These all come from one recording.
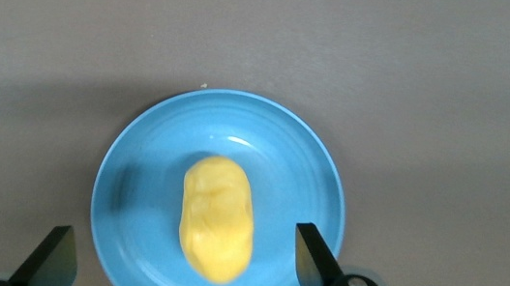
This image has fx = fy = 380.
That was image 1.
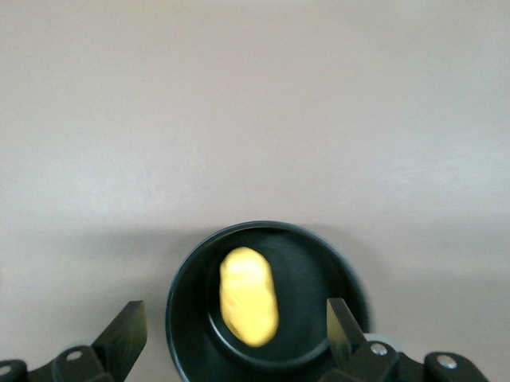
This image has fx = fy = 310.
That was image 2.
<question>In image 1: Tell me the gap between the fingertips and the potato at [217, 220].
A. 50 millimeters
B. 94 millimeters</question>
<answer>B.</answer>
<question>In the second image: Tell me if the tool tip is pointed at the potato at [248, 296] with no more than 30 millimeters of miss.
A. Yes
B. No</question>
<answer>B.</answer>
